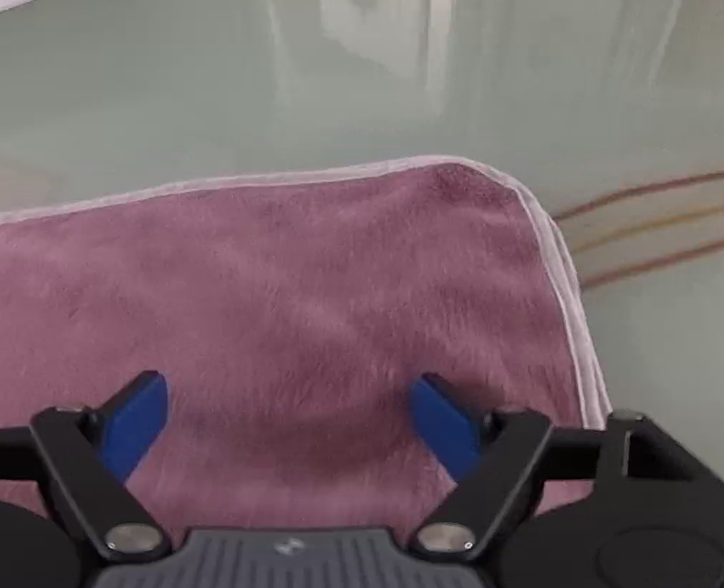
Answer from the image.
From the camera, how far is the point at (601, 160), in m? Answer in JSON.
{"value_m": 0.222}
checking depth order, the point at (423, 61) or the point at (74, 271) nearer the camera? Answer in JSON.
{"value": "point at (74, 271)"}
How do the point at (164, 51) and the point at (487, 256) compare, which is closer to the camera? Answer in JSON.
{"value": "point at (487, 256)"}
